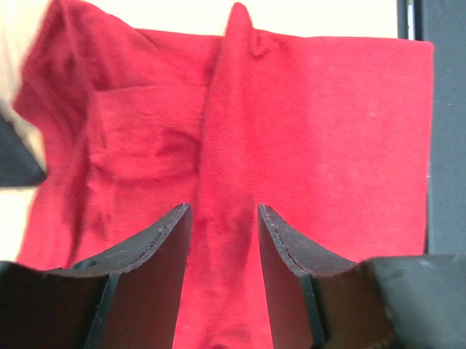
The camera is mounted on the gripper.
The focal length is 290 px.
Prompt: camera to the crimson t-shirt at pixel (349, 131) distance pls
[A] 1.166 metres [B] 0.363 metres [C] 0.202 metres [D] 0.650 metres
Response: [C]

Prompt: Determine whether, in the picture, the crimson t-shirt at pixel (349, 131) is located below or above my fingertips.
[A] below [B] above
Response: [B]

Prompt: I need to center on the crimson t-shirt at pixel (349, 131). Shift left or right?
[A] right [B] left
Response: [A]

